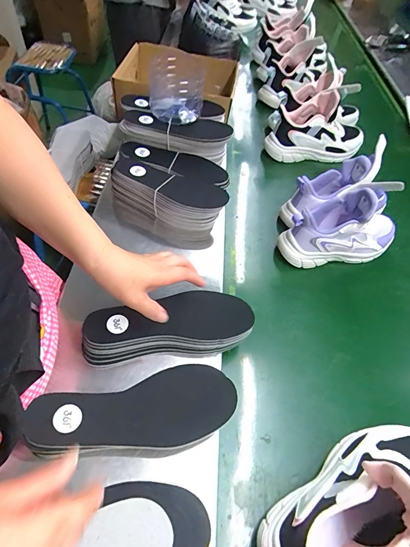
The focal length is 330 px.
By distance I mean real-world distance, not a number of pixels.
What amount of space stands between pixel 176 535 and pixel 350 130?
2.878ft

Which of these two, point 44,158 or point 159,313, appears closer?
point 44,158

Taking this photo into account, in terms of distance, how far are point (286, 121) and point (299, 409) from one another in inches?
23.84

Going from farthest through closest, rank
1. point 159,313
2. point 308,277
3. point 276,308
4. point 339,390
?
point 308,277 > point 276,308 > point 339,390 > point 159,313

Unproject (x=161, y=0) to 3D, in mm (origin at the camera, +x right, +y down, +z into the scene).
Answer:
(-156, -976, 1167)

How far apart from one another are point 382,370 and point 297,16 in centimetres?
116.1

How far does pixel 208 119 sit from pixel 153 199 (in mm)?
226

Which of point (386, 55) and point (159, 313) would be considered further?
point (386, 55)

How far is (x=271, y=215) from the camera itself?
694mm

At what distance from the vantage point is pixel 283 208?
650 mm

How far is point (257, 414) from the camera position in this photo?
432 millimetres

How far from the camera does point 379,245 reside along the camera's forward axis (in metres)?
0.61

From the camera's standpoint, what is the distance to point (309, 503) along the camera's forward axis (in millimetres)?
323

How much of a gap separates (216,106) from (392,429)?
0.65 metres

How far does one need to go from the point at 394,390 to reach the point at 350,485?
0.694 feet

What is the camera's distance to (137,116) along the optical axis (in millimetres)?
637

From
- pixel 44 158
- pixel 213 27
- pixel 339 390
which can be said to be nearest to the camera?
pixel 44 158

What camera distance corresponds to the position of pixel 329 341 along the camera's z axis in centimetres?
52.0

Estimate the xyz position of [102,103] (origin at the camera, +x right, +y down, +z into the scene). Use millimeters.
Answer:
(-595, -986, 1893)

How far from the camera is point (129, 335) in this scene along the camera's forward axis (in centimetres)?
42.1

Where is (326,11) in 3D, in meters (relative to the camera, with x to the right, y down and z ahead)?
(0.559, -1.208, 1.507)

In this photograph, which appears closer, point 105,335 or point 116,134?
point 105,335

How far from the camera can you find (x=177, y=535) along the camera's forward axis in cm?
29.4
